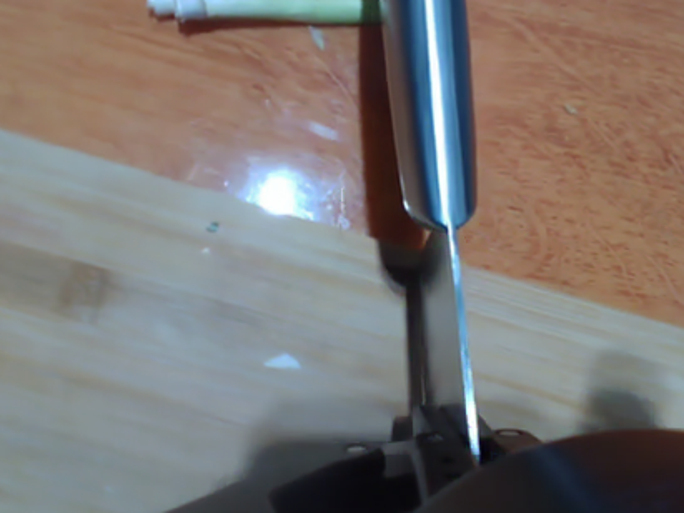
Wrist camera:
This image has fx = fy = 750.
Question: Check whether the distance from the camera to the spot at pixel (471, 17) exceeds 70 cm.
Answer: no

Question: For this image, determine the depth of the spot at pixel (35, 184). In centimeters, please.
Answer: 25.6 cm

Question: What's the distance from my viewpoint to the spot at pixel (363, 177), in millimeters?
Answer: 283 mm

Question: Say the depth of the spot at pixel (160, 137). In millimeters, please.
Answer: 279 mm

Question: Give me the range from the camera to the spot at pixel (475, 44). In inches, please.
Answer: 11.6 in

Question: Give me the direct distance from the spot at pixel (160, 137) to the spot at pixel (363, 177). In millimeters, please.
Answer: 77 mm

